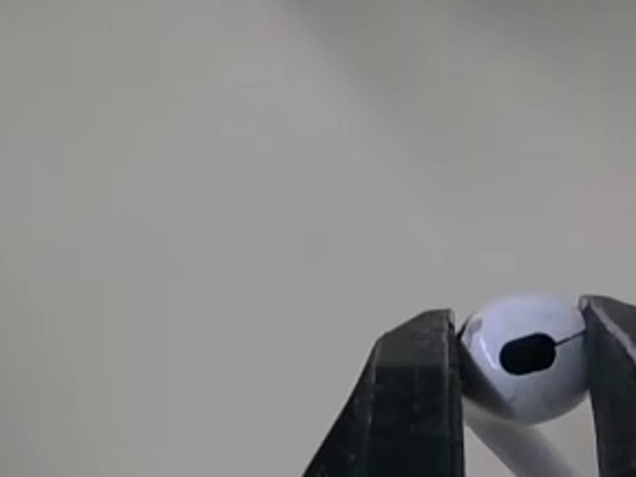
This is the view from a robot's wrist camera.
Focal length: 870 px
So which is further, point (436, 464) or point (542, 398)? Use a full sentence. For point (436, 464) versus point (542, 398), the deeper object is point (542, 398).
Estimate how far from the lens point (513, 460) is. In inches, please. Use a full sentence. From the viewpoint of this photo, point (513, 460) is 4.2 inches away.
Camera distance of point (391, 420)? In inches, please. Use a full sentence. The photo places point (391, 420) at a depth of 2.9 inches.
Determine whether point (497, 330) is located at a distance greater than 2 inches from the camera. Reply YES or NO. YES
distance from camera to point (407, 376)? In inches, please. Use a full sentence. In this image, the depth of point (407, 376) is roughly 3.1 inches.
